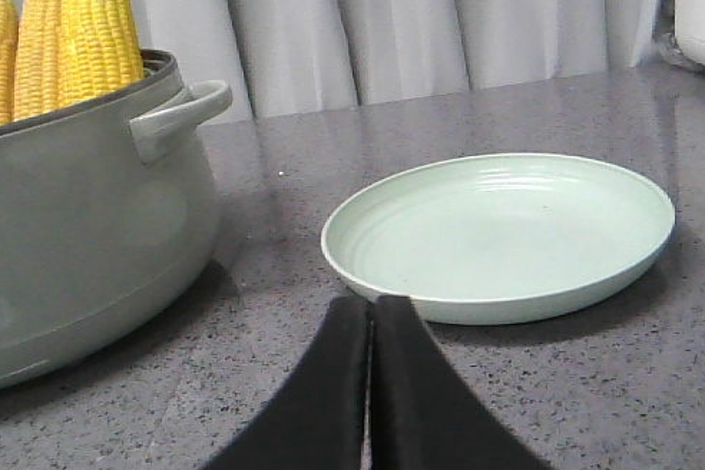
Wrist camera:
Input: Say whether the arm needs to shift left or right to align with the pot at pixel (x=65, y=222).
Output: left
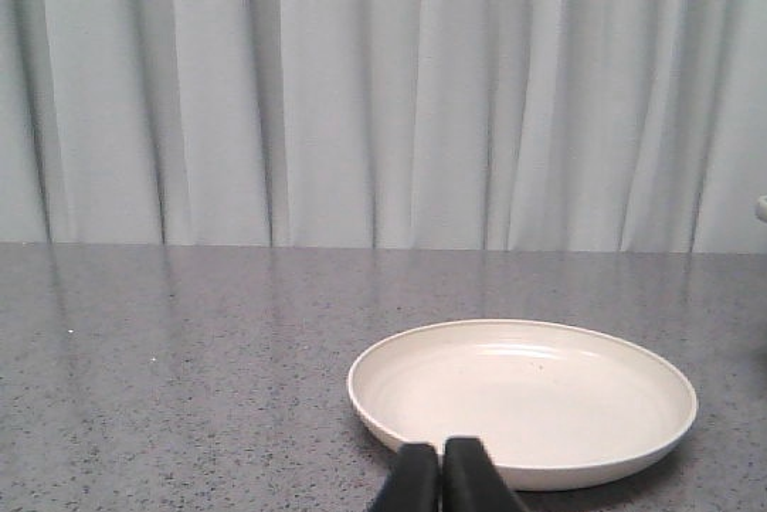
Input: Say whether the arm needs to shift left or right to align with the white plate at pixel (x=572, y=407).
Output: right
